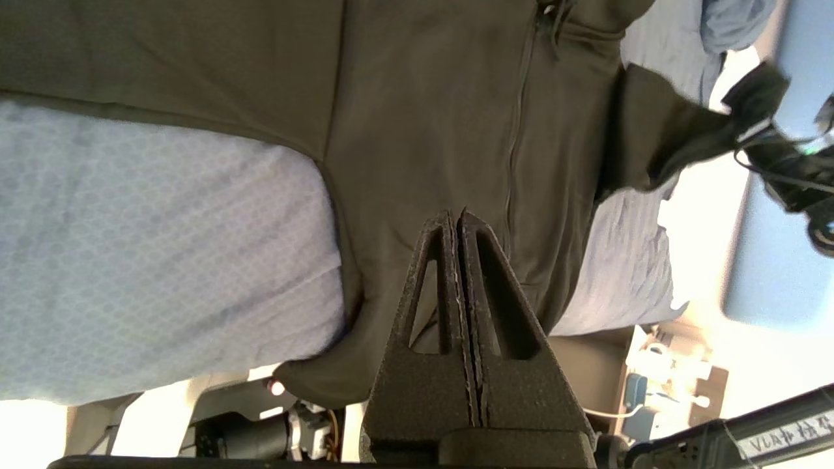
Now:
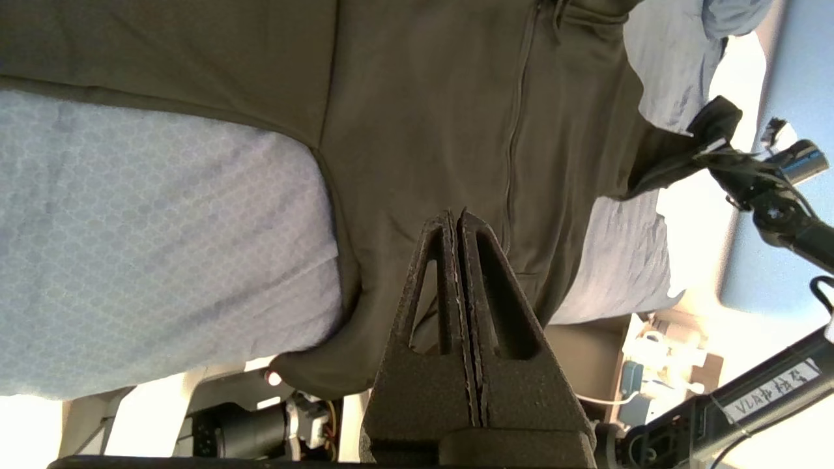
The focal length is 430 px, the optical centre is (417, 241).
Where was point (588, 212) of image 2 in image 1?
[588, 222]
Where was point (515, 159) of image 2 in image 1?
[515, 171]
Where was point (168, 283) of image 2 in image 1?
[177, 290]
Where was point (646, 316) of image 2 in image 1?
[650, 328]
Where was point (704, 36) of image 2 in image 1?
[702, 51]
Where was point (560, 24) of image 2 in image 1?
[558, 40]
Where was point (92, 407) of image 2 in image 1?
[97, 415]
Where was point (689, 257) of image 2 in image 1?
[692, 269]
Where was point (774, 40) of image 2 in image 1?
[774, 51]
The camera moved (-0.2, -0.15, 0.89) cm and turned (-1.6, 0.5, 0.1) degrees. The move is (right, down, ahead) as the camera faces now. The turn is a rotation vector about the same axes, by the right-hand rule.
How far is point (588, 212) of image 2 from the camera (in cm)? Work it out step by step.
Same point in image 1: (588, 222)
Lens distortion: small
With the camera's turn undone = (588, 222) rotated by (1.6, -0.5, -0.1) degrees = (584, 210)
Disparity in x = 584 - 588 = -4 px, too small to triangulate
Depth ≈ 65.8 cm
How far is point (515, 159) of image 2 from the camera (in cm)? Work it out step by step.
Same point in image 1: (515, 171)
Lens distortion: small
With the camera's turn undone = (515, 171) rotated by (1.6, -0.5, -0.1) degrees = (511, 159)
Disparity in x = 511 - 515 = -4 px, too small to triangulate
Depth ≈ 50.8 cm
